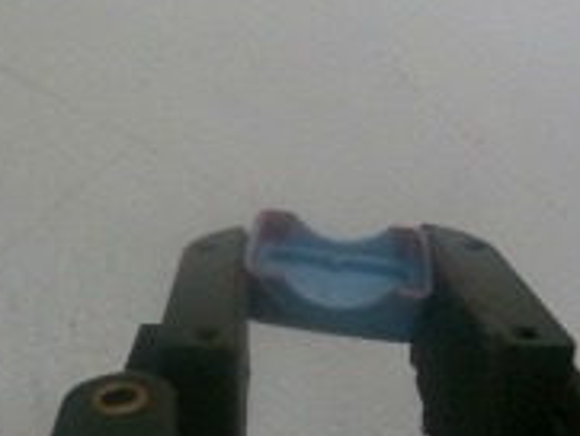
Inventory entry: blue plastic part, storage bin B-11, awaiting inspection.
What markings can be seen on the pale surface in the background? Thin, faint lines run across the pale surface.
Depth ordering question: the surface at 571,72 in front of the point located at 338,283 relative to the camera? no
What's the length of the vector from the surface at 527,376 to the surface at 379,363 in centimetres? 9 cm
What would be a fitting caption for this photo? A dark gripper holds a small blue plastic piece with reddish edges above a pale surface.
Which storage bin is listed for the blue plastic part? The blue plastic part is listed in storage bin B-11.
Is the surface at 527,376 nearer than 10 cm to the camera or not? yes
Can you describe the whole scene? Two dark gripper fingers hold a small, hollow blue plastic piece between them. The piece has reddish edges and curved cutouts in its sides. Behind it is a plain, light grey surface with a few faint lines.
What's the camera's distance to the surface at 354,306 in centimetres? 8 cm
